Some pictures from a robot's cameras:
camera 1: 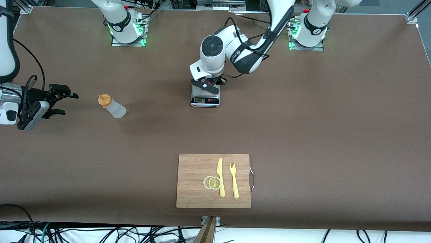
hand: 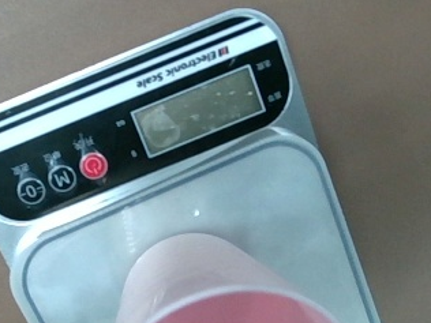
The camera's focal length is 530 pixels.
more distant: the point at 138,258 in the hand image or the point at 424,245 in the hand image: the point at 424,245 in the hand image
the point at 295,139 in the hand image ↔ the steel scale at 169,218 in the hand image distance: 64 mm
